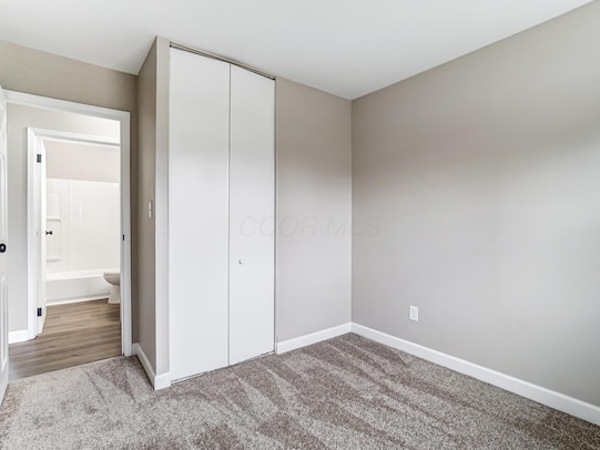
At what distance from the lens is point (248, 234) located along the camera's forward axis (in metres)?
2.73

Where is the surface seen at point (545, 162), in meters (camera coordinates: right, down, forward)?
(1.56, -0.40, 2.01)

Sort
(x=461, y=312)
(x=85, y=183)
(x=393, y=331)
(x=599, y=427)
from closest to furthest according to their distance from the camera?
(x=599, y=427)
(x=461, y=312)
(x=393, y=331)
(x=85, y=183)

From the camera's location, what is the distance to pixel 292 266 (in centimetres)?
300

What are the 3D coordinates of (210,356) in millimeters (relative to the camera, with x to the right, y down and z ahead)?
(-688, 1012, 2514)

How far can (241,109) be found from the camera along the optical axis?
266cm

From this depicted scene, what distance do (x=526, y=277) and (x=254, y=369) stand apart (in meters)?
2.07

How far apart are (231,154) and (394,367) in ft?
7.00

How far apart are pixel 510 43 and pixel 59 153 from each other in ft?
19.1

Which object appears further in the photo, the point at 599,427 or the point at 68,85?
the point at 68,85

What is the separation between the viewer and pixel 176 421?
190cm

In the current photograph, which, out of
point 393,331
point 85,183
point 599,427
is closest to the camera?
point 599,427

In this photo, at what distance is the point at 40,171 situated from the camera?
348 cm

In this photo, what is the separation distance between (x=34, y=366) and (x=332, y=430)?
2.44m

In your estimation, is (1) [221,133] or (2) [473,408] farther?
(1) [221,133]

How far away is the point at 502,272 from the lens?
223cm

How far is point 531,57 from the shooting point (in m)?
2.07

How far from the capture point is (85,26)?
2.14m

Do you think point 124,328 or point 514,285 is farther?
point 124,328

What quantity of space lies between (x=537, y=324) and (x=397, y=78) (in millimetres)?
2213

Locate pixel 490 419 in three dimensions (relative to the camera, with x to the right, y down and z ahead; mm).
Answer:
(1129, 1150, 1880)

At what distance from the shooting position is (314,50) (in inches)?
95.9

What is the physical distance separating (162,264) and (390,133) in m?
2.24
